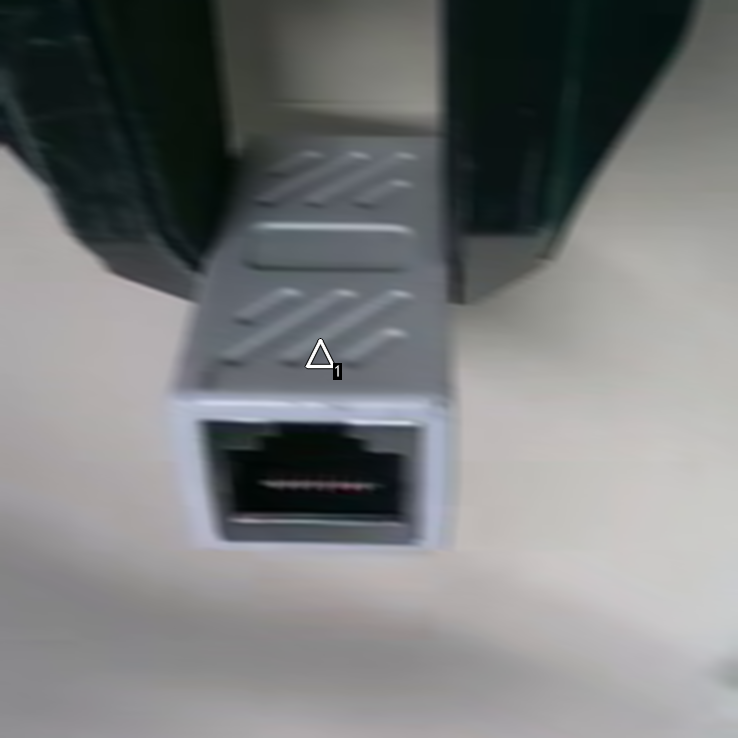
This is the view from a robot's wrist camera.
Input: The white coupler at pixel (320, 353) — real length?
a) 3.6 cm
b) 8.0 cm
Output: a)
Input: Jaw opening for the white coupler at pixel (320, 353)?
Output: 2.0 cm
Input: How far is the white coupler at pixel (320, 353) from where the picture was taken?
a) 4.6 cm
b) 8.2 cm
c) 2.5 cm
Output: b)
